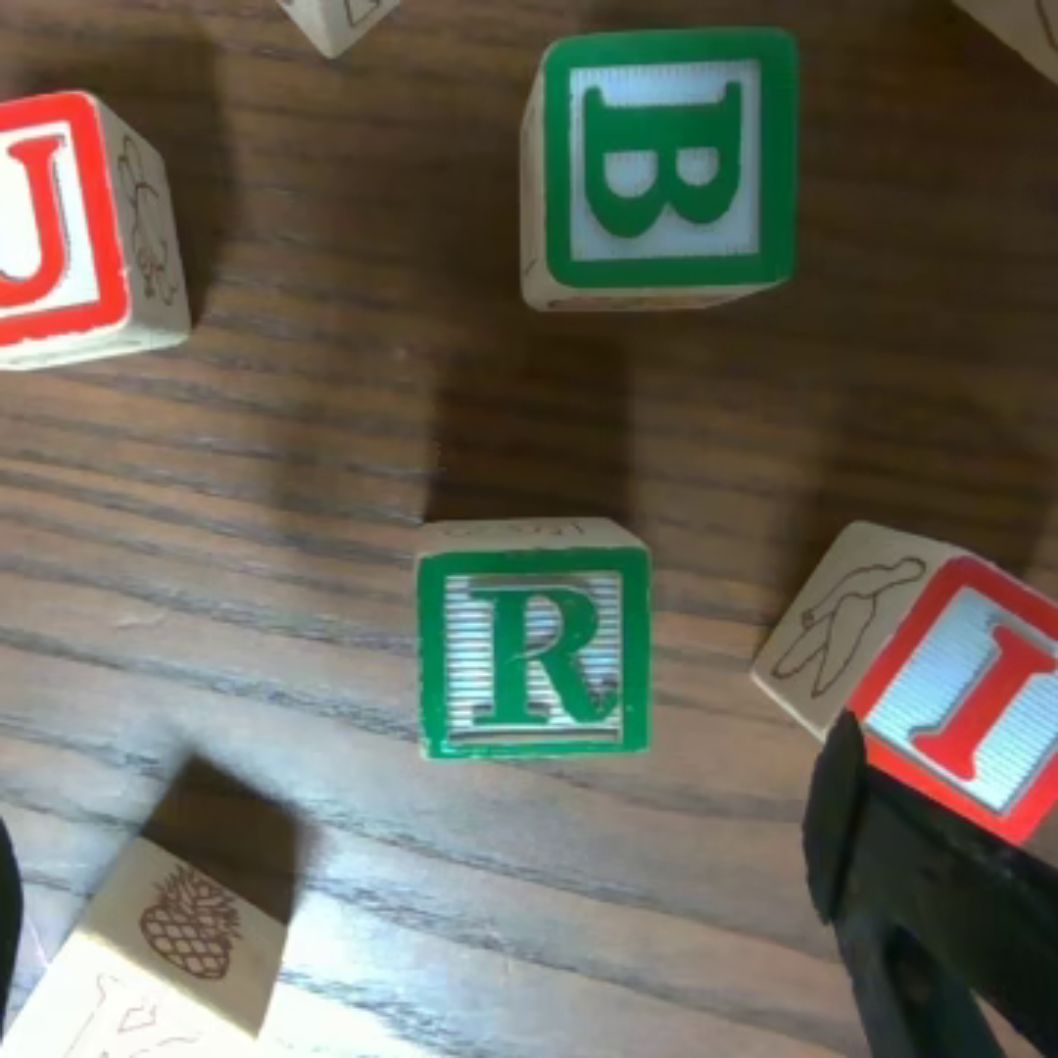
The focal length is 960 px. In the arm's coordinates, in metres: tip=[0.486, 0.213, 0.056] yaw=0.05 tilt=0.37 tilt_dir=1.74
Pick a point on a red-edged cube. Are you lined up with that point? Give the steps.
Red-edged cube: pixel (997, 689)
Where the gripper would land: (408, 716)
Gap right in the image: about 0.075 m
Gap up in the image: about 0.013 m
Image right, in the arm's axes = (cos(yaw), sin(yaw)) = (cos(0.05), sin(0.05)) = (0.999, 0.050)
Image up, in the arm's axes = (-sin(yaw), cos(yaw)) = (-0.050, 0.999)
Move = gap right * image right + gap up * image up = 0.075 * (0.999, 0.050) + 0.013 * (-0.050, 0.999) = (0.074, 0.017) m
New position = tip + move = (0.486, 0.213) + (0.074, 0.017) = (0.560, 0.230) m
Length of the move = sqrt(0.074^2 + 0.017^2) = 0.076 m
Lined up (within 0.02 m)? 0.076 >= 0.02, so no
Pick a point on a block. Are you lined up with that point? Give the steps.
Block: pixel (24, 192)
Where the gripper would land: (408, 716)
Gap right in the image: about -0.047 m
Gap up in the image: about 0.074 m
Image right, in the arm's axes = (cos(yaw), sin(yaw)) = (cos(0.05), sin(0.05)) = (0.999, 0.050)
Image up, in the arm's axes = (-sin(yaw), cos(yaw)) = (-0.050, 0.999)
Move = gap right * image right + gap up * image up = -0.047 * (0.999, 0.050) + 0.074 * (-0.050, 0.999) = (-0.051, 0.072) m
New position = tip + move = (0.486, 0.213) + (-0.051, 0.072) = (0.435, 0.285) m
Length of the move = sqrt((-0.051)^2 + 0.072^2) = 0.088 m
Lined up (within 0.02 m)? 0.088 >= 0.02, so no
